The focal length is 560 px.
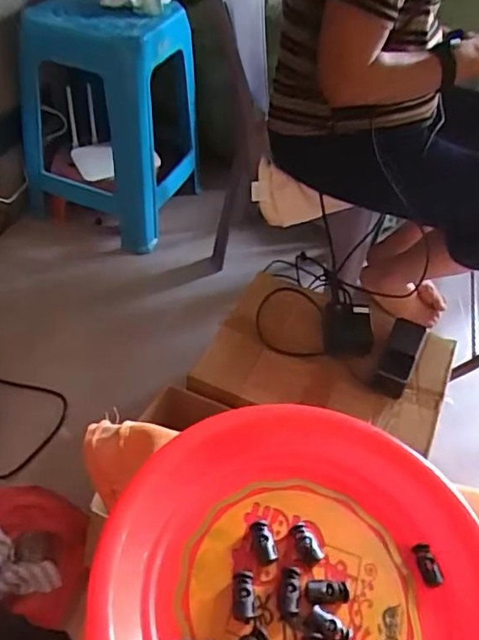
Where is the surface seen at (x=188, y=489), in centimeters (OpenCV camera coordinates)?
(-3.7, 12.1, 40.3)

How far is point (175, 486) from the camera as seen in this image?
39.8 cm

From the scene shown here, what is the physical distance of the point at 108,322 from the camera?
3.999 feet

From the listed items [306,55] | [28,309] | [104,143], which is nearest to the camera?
[306,55]

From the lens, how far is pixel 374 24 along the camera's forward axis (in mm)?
814

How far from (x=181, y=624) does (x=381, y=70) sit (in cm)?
82.0

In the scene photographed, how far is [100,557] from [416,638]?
0.680ft

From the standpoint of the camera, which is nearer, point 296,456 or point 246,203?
point 296,456

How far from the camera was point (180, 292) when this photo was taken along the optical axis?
1.268 metres

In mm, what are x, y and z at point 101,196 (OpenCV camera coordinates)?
(-322, -289, 1302)

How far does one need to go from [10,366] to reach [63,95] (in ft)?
2.065

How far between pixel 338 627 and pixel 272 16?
141.2cm

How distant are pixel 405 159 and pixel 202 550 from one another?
73.2cm

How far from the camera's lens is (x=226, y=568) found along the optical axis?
378 millimetres

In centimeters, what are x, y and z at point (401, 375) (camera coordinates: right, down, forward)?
(24.2, 8.2, 85.2)

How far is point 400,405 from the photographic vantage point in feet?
2.937

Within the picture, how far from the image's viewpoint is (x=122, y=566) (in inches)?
14.19

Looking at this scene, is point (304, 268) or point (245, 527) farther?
point (304, 268)

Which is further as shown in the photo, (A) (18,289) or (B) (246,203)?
(B) (246,203)

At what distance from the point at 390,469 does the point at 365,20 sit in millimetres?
661

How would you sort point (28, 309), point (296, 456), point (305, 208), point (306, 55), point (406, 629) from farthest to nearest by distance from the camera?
1. point (28, 309)
2. point (305, 208)
3. point (306, 55)
4. point (296, 456)
5. point (406, 629)

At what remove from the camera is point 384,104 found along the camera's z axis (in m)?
0.942

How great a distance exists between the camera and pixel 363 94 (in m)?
0.905
